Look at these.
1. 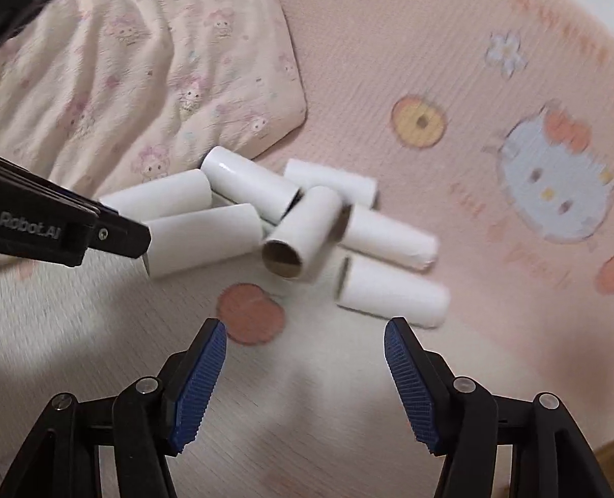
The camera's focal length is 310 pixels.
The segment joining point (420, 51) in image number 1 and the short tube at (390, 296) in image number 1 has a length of 28.5 centimeters.
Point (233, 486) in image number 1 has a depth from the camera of 15.0 centimeters.
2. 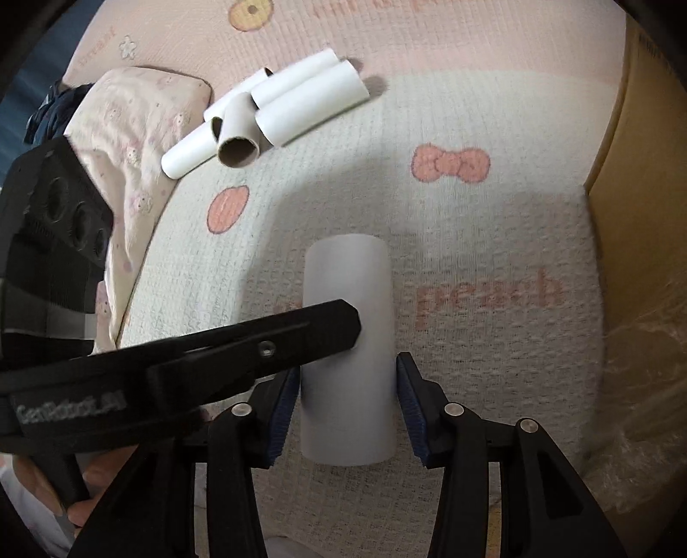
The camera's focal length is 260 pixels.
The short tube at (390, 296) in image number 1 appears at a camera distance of 25.8 centimeters.
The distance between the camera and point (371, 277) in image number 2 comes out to 11.4 centimeters.
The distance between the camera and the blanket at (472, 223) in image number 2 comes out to 14.2 centimeters.
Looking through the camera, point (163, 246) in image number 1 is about 21.2 centimeters away.
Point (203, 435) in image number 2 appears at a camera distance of 6.4 centimeters.
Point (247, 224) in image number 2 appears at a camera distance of 21.2 centimeters.
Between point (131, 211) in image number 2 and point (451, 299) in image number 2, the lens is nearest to point (451, 299) in image number 2.
